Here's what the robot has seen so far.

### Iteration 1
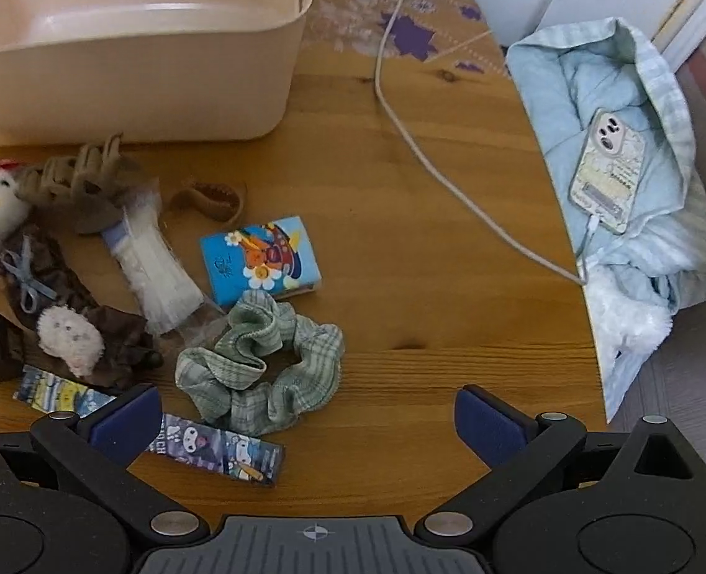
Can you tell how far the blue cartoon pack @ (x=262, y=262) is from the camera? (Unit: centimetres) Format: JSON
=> {"answer_cm": 22.3}
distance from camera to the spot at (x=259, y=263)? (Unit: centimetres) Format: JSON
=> {"answer_cm": 22.2}
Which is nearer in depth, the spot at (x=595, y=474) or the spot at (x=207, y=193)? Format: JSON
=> {"answer": "spot at (x=595, y=474)"}

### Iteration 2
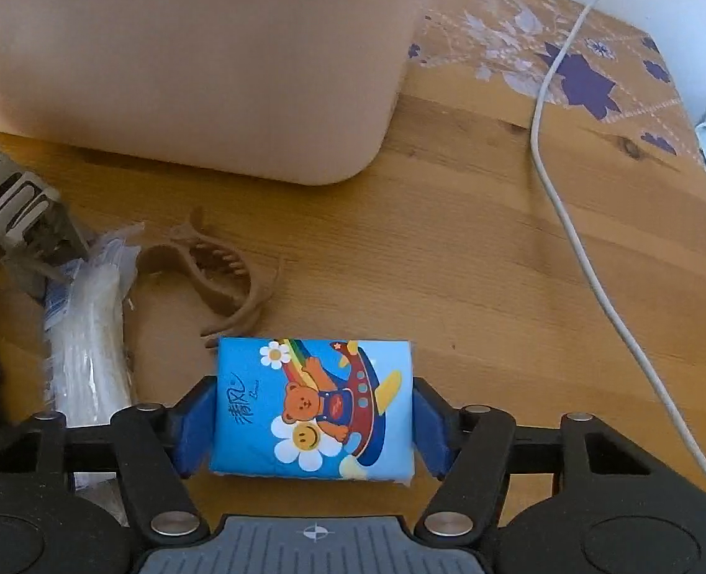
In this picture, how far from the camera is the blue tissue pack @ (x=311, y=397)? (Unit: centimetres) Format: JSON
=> {"answer_cm": 11.3}
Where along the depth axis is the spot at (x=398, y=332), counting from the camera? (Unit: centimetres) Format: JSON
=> {"answer_cm": 14.2}

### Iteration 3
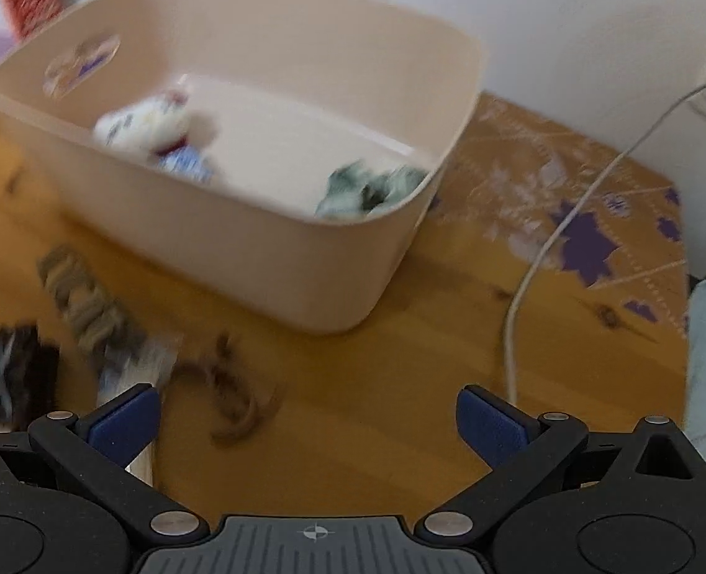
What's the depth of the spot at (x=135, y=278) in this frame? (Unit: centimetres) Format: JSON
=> {"answer_cm": 22.2}
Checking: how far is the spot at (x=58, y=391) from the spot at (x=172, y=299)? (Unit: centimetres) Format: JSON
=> {"answer_cm": 9.9}
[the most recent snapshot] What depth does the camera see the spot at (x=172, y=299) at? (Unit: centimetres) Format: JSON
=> {"answer_cm": 21.9}
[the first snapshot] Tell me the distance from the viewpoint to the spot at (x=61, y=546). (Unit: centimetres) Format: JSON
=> {"answer_cm": 3.6}
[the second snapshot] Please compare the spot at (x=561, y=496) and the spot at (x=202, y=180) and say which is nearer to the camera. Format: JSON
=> {"answer": "spot at (x=561, y=496)"}
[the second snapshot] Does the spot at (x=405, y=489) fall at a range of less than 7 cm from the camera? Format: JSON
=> {"answer": false}
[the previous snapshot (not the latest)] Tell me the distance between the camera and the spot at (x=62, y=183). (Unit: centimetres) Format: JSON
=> {"answer_cm": 15.3}
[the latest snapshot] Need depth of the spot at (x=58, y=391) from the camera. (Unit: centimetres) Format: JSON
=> {"answer_cm": 17.9}
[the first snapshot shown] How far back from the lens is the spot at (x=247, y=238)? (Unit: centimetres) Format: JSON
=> {"answer_cm": 22.4}
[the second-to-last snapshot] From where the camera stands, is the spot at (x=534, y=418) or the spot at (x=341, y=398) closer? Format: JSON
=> {"answer": "spot at (x=341, y=398)"}
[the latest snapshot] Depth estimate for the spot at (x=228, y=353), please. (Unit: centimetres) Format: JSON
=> {"answer_cm": 20.9}
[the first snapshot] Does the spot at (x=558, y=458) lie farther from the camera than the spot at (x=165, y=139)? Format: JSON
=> {"answer": false}
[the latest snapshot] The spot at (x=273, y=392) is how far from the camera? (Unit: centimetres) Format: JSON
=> {"answer_cm": 20.3}
